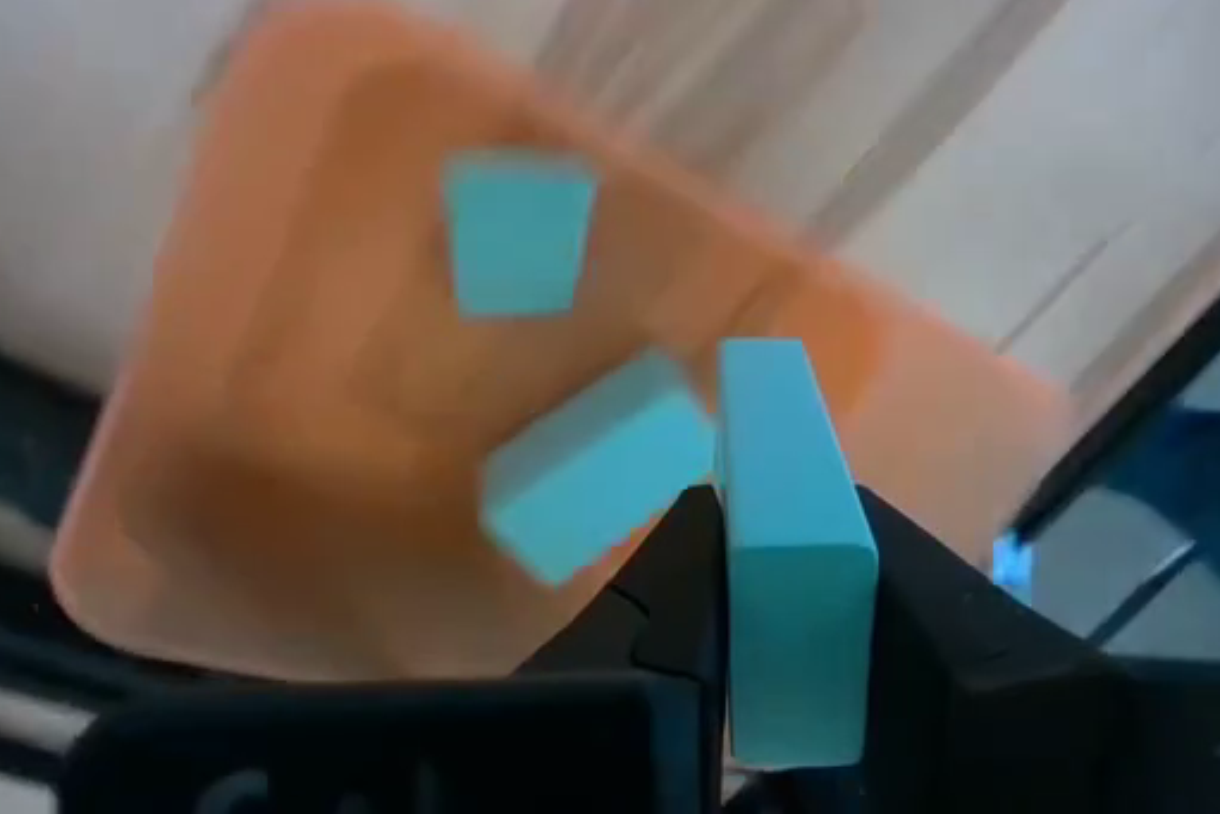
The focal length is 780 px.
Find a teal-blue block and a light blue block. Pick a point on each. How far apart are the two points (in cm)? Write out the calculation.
Teal-blue block: pixel (521, 194), depth ≈ 17.7 cm
Light blue block: pixel (796, 526), depth ≈ 7.8 cm
Offset in the image plane ≈ 7.7 cm
Depth offset = 17.7 − 7.8 = 9.9 cm
Distance = √(offset in the image plane² + depth offset²) = √(7.7² + 9.9²) = 12.5 cm
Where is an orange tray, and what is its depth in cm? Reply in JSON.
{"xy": [275, 552], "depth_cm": 18.1}
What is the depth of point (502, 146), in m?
0.19
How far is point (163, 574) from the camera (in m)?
0.15
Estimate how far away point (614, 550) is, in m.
0.21
